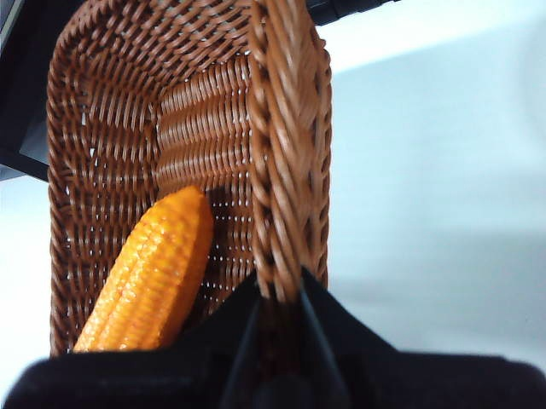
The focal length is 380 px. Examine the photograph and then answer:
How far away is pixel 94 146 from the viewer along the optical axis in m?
0.242

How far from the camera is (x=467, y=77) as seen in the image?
1.025ft

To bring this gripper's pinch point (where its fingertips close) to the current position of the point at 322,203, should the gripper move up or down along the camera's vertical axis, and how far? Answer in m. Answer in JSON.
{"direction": "up", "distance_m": 0.026}

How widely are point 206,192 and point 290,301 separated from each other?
0.413 ft

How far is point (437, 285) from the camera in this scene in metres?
0.270

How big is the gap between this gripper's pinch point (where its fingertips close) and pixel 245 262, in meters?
0.069

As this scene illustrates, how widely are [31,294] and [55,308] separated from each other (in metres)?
0.446

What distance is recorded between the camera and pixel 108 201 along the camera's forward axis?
24.5 cm

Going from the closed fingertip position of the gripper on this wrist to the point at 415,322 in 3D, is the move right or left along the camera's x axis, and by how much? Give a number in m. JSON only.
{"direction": "right", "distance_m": 0.095}

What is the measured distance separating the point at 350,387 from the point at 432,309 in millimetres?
222

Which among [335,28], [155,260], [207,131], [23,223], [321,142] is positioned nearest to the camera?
[321,142]

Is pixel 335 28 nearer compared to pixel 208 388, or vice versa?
pixel 208 388

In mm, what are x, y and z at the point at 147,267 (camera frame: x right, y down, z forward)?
(-64, 31, 187)

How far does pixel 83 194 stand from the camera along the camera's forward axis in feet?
0.773

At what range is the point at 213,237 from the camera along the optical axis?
218 millimetres

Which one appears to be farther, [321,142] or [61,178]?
[61,178]

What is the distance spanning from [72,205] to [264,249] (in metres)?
0.169

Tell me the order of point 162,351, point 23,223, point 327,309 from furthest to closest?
1. point 23,223
2. point 327,309
3. point 162,351

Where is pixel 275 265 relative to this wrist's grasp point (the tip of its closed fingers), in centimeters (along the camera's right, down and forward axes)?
(-0.1, -0.8, -2.3)

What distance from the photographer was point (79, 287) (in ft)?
0.748

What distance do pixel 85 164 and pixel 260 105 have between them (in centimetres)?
16.8

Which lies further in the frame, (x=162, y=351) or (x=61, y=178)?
(x=61, y=178)

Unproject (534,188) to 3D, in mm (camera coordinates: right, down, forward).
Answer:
(169, -10, 257)

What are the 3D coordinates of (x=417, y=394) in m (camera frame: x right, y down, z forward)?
(0.019, 0.026, 0.053)

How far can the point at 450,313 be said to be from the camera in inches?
10.20

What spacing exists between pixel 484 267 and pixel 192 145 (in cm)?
20.6

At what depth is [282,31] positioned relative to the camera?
113 millimetres
